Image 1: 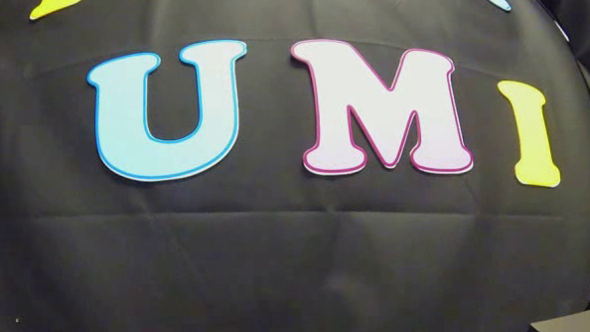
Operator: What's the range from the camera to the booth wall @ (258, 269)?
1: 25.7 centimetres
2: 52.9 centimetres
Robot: 2: 52.9 centimetres
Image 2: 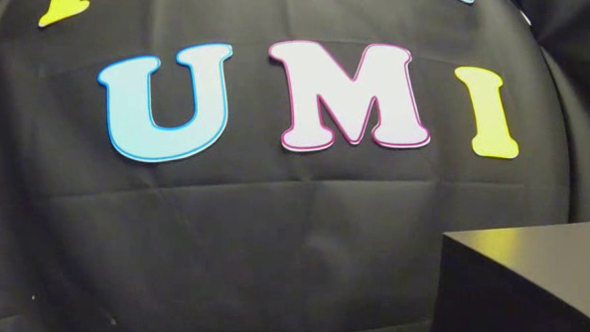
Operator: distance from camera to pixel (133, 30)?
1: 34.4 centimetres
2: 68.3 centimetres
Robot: 2: 68.3 centimetres
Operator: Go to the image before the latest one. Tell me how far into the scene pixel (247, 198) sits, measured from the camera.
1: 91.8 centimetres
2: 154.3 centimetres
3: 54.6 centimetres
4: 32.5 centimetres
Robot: 3: 54.6 centimetres
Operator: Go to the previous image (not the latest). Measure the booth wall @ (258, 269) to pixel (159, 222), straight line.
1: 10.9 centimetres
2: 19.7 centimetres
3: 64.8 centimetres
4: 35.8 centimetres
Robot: 2: 19.7 centimetres
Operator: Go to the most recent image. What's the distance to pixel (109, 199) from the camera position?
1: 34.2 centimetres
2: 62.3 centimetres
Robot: 2: 62.3 centimetres
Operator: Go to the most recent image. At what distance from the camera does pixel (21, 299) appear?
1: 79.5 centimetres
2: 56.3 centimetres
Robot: 2: 56.3 centimetres
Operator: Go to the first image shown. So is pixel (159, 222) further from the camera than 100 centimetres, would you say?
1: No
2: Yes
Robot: 1: No
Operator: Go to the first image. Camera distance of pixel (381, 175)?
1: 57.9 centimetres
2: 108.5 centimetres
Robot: 1: 57.9 centimetres
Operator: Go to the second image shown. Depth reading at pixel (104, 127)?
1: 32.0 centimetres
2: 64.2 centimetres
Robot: 2: 64.2 centimetres
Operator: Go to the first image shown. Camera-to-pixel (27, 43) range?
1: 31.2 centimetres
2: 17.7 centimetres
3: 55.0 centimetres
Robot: 3: 55.0 centimetres
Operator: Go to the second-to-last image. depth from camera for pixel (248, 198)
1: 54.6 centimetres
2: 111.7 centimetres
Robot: 1: 54.6 centimetres
